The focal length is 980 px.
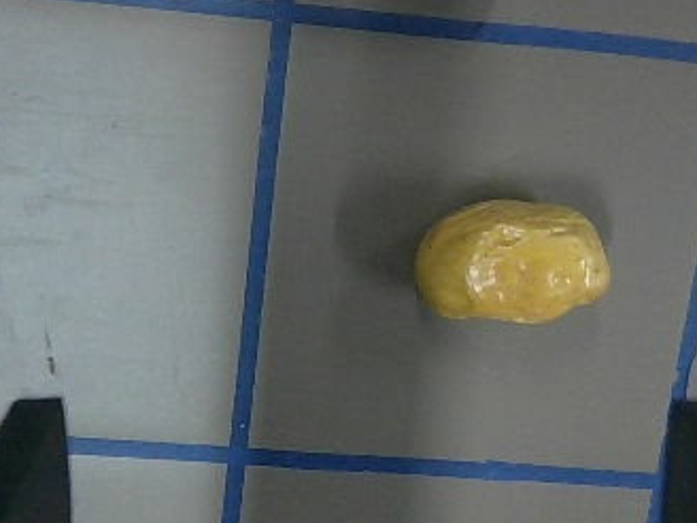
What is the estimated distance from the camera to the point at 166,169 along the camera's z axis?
0.49 m

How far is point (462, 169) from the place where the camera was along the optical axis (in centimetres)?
50.8

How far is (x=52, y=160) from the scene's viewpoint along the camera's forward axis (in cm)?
48.0

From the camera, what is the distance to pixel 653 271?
0.53 m

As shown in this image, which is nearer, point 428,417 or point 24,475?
point 24,475

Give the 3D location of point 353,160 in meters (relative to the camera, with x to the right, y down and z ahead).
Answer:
(0.003, -0.051, 0.499)

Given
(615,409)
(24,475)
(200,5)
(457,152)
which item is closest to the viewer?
(24,475)

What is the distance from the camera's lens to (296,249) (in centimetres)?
50.3

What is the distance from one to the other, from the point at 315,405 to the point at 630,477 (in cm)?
17.5

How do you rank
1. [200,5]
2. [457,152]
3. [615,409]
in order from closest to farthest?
[200,5], [457,152], [615,409]

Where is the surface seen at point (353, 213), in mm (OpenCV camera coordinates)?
(3, -25, 504)

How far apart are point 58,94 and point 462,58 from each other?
0.20 meters

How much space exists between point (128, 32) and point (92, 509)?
24.5cm

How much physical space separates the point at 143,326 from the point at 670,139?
28.9 cm

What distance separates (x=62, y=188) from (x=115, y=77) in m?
0.06

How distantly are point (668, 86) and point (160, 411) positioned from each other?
1.021 feet

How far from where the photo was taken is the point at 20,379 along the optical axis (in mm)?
496

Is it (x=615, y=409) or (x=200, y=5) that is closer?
(x=200, y=5)

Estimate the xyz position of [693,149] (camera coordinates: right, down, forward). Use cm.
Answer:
(17.9, -5.9, 52.1)

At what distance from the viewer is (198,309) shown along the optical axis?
1.645 feet

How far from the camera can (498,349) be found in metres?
0.53

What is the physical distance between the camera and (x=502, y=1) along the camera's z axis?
0.50 metres
